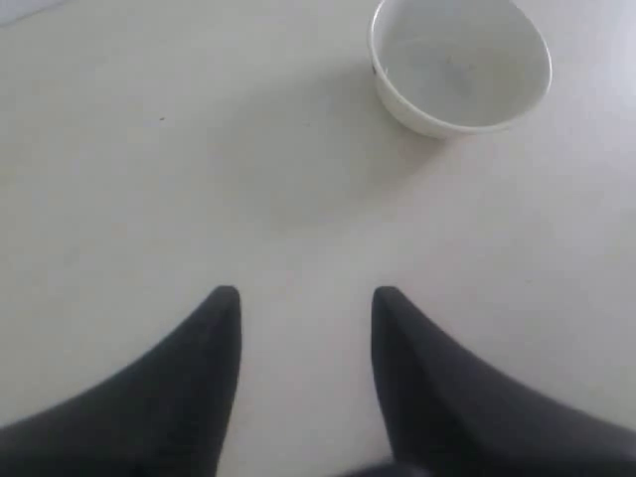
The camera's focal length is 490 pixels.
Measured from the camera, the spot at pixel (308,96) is 36 centimeters away.
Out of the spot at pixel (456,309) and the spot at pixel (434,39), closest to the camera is the spot at pixel (456,309).
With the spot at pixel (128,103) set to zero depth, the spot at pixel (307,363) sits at -5 centimeters.
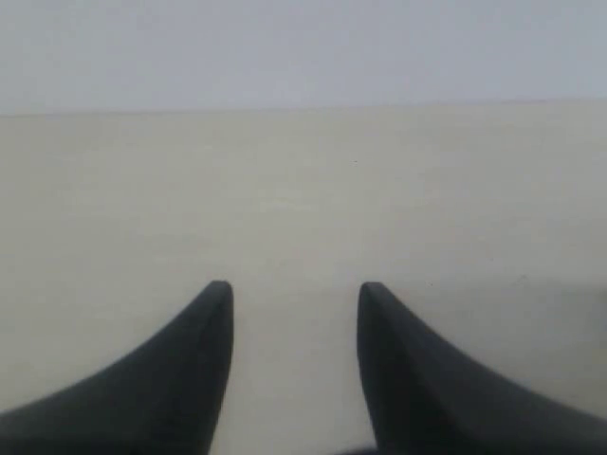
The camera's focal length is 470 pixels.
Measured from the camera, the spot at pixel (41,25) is 58 centimeters away.
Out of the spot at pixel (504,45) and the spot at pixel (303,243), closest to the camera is the spot at pixel (303,243).
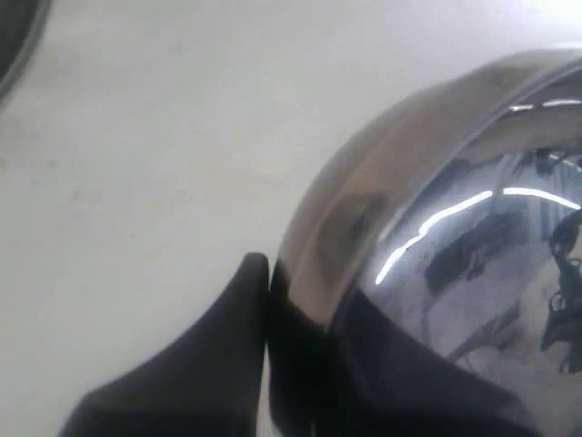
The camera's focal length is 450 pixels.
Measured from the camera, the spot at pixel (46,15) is 18 centimeters away.
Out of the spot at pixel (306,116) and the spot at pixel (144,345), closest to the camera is the spot at pixel (144,345).
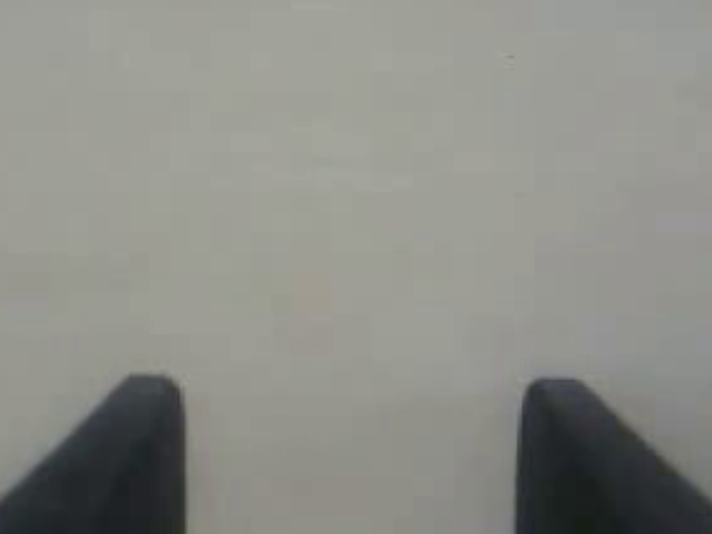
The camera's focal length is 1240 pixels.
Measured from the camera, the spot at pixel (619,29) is 57 centimeters away.
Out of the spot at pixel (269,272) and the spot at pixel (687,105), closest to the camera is the spot at pixel (269,272).
